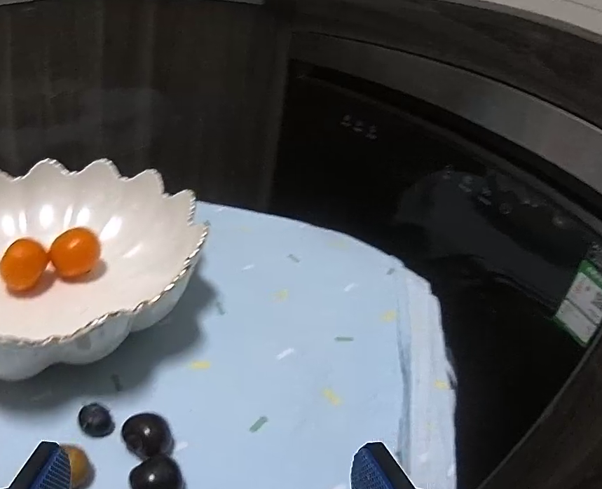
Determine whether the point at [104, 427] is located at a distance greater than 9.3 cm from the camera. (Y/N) Y
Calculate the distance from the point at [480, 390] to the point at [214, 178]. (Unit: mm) ~565 mm
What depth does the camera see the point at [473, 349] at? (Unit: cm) ~44.8 cm
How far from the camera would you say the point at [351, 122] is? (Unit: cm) ~58.4 cm
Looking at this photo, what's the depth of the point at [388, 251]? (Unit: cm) ~56.4 cm
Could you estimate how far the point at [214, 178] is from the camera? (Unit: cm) ~77.3 cm
